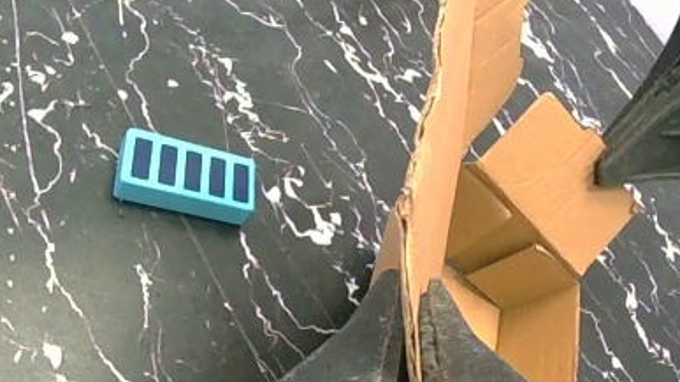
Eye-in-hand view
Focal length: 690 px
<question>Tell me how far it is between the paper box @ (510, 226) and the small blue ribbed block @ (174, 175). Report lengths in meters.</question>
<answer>Just about 0.154 m.</answer>
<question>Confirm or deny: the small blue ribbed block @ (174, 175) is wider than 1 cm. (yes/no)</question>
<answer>Yes</answer>
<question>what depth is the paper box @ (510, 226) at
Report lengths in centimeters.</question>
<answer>I'd say 33.1 cm.</answer>
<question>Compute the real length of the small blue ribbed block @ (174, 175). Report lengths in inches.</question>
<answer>Around 2.3 in long.</answer>
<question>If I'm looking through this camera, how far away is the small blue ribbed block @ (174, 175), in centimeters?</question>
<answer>Roughly 29.4 cm.</answer>
